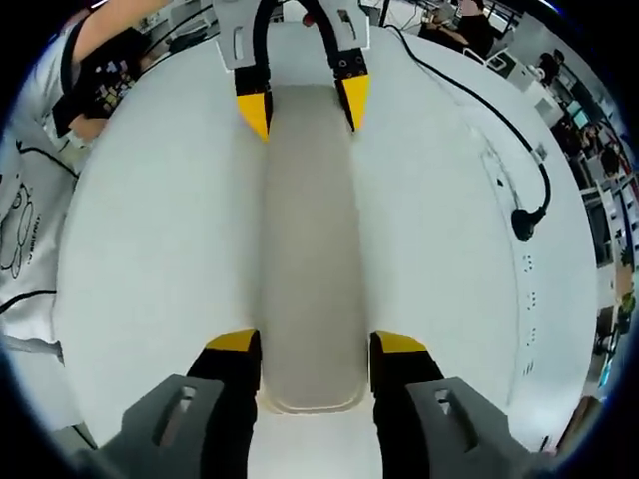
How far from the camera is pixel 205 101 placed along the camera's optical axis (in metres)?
0.180

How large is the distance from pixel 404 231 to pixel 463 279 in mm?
64

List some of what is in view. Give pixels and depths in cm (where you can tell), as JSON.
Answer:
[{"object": "black cable", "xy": [498, 115]}, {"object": "cutlery case", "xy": [308, 249], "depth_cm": 10.5}]

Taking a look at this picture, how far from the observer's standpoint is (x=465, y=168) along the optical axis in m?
0.165

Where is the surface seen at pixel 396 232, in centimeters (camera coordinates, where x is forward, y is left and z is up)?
(14.2, -5.7, 0.5)

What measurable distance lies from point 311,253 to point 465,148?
21.2 centimetres

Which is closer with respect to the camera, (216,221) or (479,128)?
(216,221)

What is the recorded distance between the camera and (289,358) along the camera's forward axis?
8.7 cm

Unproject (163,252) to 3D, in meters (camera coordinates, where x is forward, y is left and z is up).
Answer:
(0.130, 0.117, -0.011)

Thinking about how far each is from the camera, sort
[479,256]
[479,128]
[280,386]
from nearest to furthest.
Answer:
[280,386] < [479,256] < [479,128]

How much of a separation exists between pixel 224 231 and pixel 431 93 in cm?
29.9

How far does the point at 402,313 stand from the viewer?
126mm

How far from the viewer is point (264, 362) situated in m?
0.087

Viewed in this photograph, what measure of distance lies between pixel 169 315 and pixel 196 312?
25 mm

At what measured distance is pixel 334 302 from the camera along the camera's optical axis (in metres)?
0.096

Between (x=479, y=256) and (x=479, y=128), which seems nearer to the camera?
(x=479, y=256)

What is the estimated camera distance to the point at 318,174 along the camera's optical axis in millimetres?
120

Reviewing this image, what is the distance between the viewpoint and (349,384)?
0.270ft
